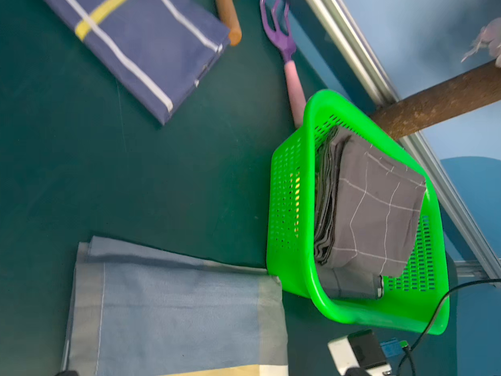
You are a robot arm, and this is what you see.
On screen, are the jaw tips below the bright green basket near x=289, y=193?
Yes.

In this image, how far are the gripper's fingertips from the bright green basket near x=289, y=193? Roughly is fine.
240 mm.

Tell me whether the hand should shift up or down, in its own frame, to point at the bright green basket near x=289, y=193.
Down.

